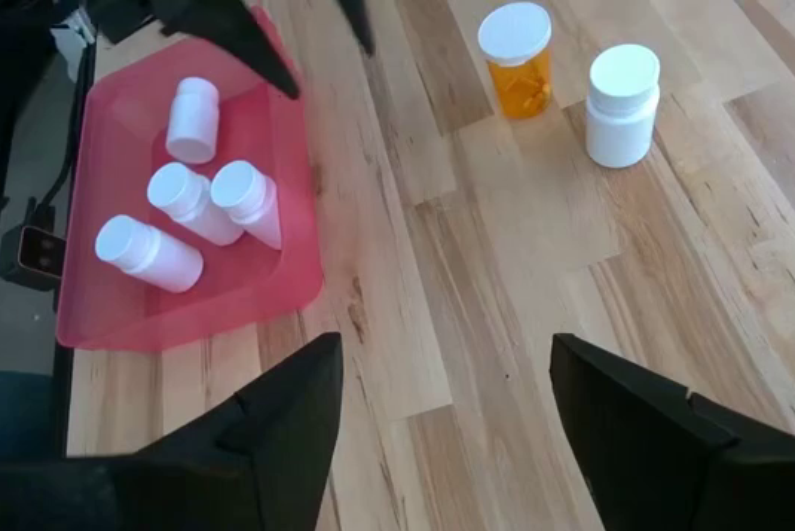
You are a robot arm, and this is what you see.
Query: To approach the white cap near <626, 67> from its side facing away from the gripper, should you come in from the right or left, in the camera's view?
Result: Right
Query: After mirroring the image top-to-bottom, on which side of the gripper, right or left, would the white cap near <626, 67> sit?
Result: Right
